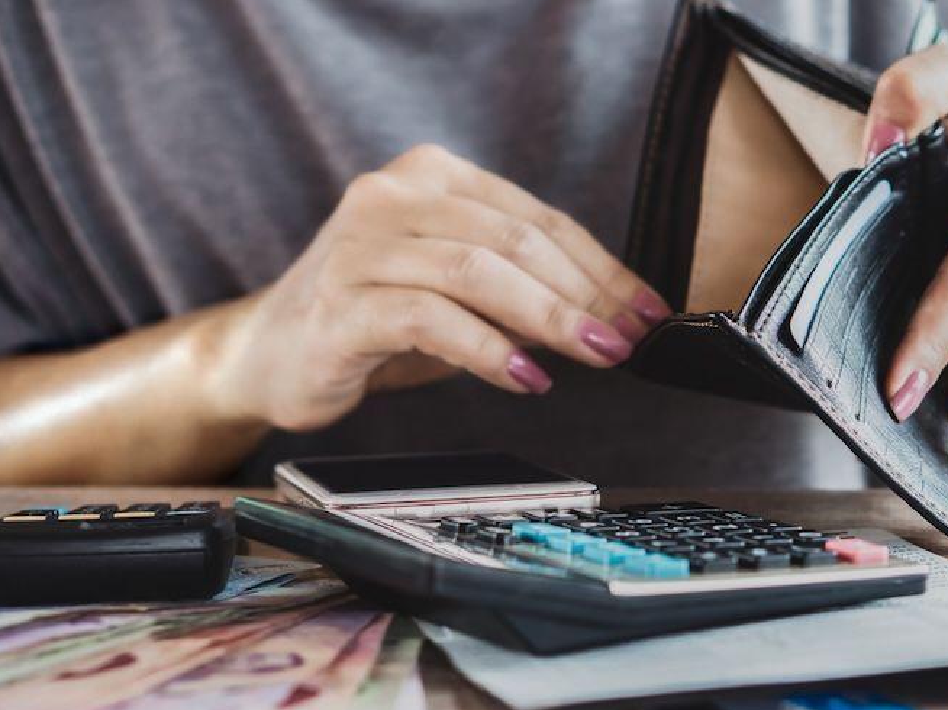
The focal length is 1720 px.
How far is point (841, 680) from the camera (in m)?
0.385
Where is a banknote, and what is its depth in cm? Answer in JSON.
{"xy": [312, 706], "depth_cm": 36.3}
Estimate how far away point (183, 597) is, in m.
0.438
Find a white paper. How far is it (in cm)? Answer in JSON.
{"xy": [777, 646], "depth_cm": 39.2}
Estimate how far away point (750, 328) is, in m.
0.426
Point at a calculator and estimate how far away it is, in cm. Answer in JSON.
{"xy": [566, 555], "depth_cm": 40.9}
